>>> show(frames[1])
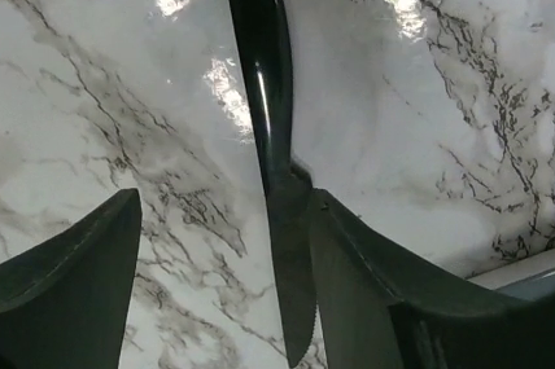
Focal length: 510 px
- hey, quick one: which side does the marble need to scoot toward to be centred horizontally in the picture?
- Right.
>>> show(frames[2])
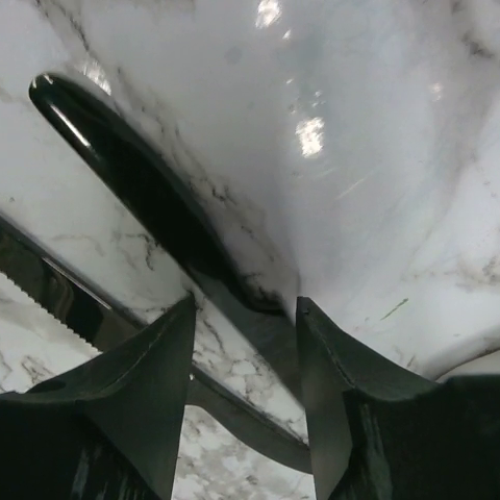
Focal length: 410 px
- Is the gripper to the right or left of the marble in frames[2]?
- Left.
